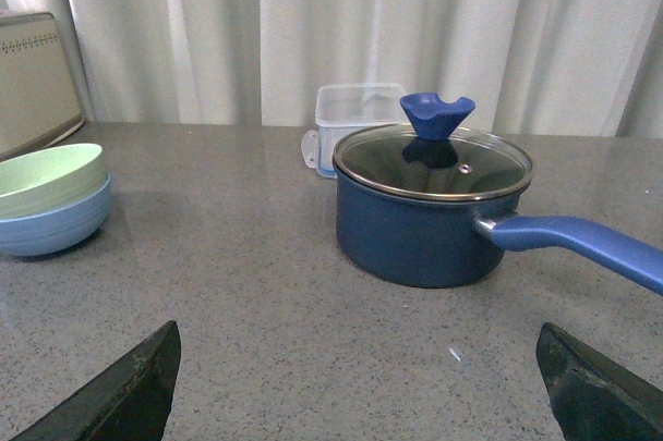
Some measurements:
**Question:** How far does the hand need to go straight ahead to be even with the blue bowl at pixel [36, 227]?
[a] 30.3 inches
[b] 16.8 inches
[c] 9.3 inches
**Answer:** [c]

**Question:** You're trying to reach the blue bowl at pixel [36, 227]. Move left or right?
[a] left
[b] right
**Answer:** [a]

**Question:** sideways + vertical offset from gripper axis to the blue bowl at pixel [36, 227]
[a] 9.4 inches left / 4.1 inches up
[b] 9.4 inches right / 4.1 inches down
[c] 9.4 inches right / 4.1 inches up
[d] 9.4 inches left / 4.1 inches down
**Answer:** [d]

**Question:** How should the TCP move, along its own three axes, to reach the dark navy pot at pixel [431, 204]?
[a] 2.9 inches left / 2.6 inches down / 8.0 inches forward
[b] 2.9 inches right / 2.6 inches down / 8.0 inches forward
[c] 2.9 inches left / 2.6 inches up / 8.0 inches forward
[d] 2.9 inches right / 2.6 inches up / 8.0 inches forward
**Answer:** [b]

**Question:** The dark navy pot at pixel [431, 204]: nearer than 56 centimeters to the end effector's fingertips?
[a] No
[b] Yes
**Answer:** [b]

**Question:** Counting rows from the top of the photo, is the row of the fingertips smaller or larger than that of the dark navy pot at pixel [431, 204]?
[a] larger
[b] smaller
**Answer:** [a]

